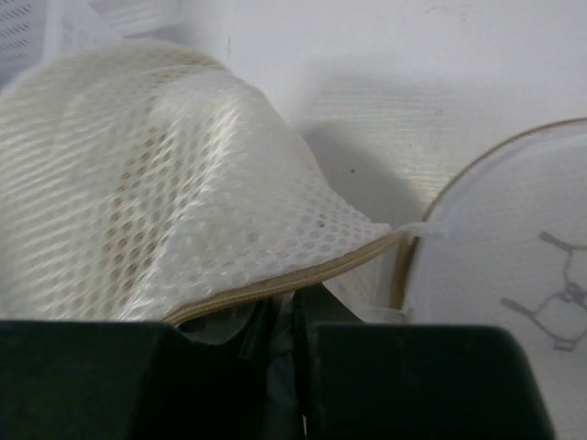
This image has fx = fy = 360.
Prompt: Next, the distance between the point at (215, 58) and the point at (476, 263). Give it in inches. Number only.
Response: 10.6

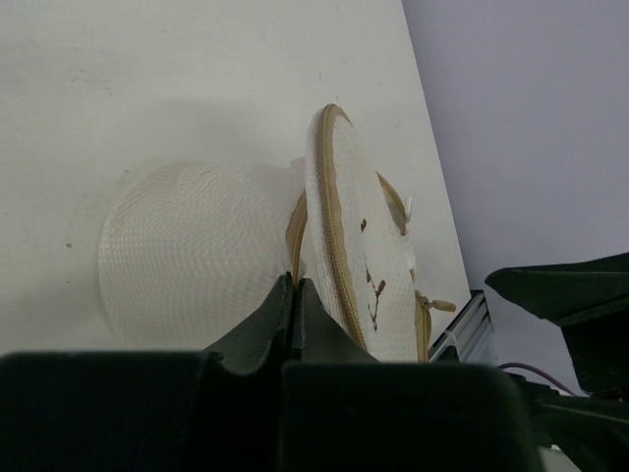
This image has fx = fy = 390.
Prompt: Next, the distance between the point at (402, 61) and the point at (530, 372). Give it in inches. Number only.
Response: 24.8

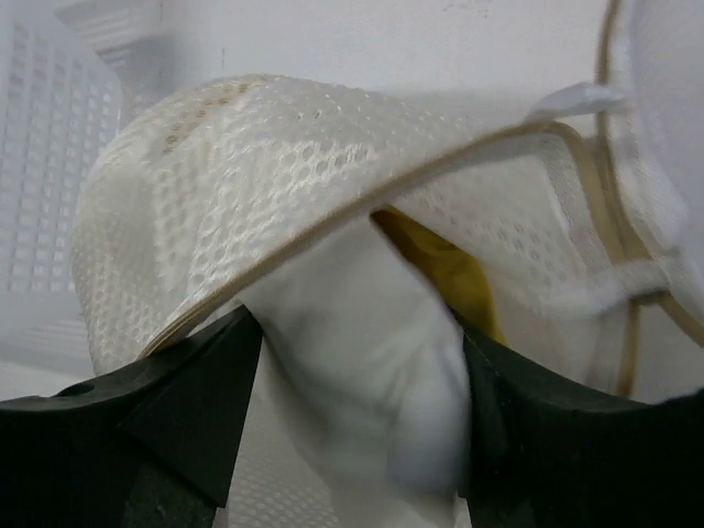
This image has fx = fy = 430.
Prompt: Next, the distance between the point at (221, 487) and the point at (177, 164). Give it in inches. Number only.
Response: 3.6

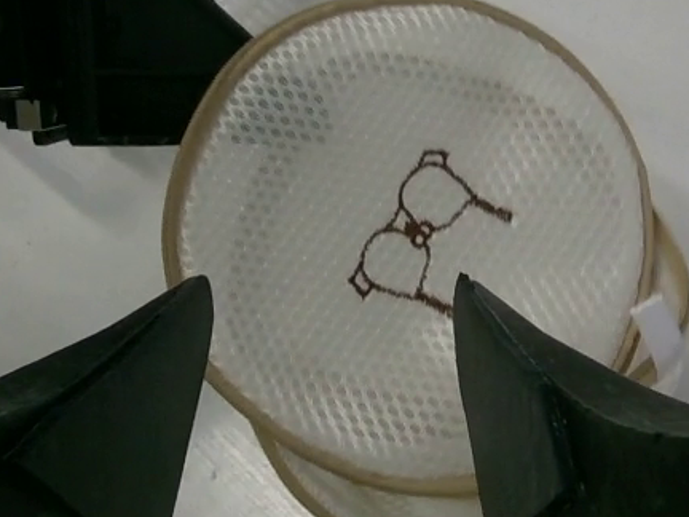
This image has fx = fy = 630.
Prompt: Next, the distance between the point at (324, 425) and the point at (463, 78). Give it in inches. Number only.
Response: 5.1

